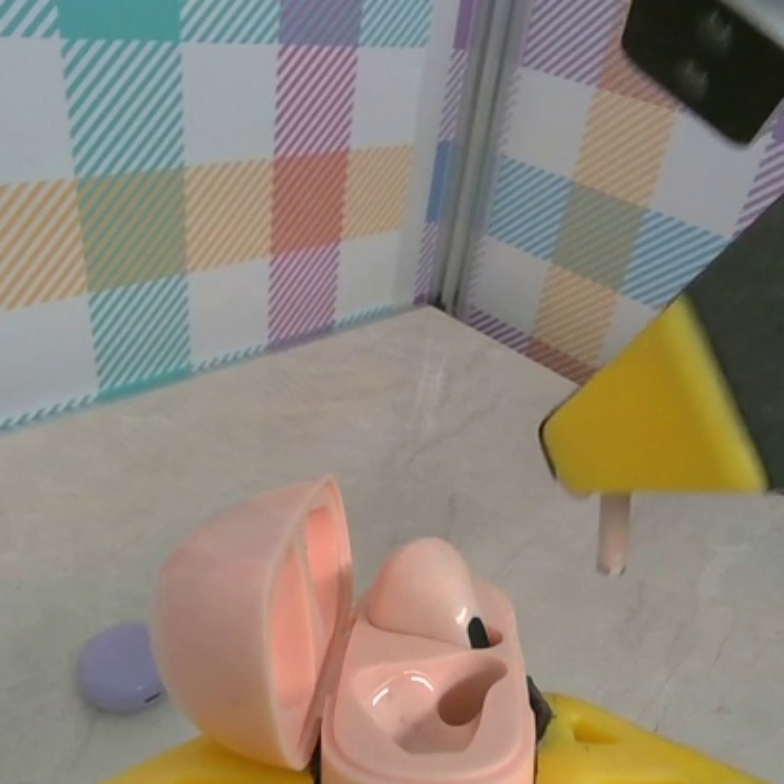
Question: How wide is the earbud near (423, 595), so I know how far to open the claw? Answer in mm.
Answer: Approximately 12 mm.

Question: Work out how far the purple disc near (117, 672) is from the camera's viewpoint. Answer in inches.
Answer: Its depth is about 14.9 in.

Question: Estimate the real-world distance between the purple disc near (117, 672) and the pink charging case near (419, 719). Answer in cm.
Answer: Around 35.1 cm.

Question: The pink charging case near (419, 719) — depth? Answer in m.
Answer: Roughly 0.075 m from the viewpoint.

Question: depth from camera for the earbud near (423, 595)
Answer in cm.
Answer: Depth: 8.7 cm.

